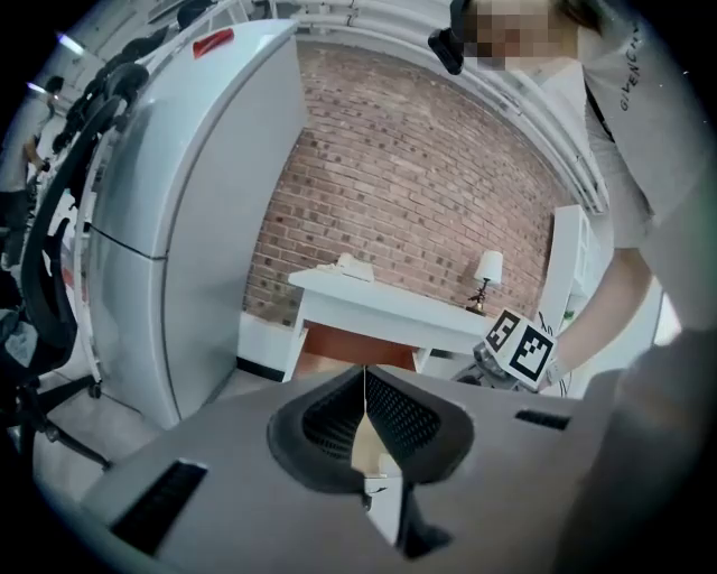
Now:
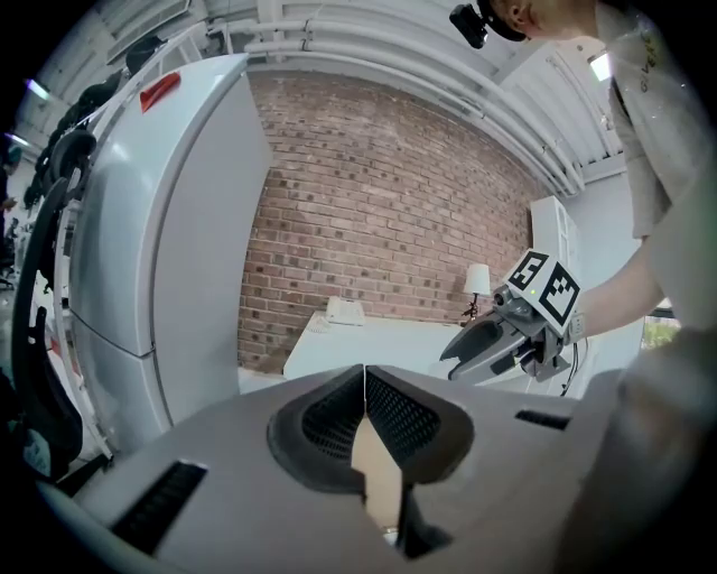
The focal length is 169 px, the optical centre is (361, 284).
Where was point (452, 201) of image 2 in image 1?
[477, 187]
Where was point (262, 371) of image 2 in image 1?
[265, 318]
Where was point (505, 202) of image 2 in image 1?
[530, 201]
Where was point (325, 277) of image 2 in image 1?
[341, 235]
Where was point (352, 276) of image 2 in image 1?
[367, 239]
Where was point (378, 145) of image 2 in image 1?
[411, 121]
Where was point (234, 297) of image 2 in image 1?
[250, 243]
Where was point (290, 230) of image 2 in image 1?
[314, 186]
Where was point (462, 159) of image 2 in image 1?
[493, 150]
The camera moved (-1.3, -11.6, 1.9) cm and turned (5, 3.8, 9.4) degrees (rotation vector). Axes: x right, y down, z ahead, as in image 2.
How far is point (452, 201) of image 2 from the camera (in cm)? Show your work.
In image 1: (477, 187)
Lens distortion: too large to triangulate
Estimated depth: about 98.2 cm
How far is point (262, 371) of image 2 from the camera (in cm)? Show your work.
In image 1: (265, 318)
Lens distortion: too large to triangulate
Estimated depth: about 77.8 cm
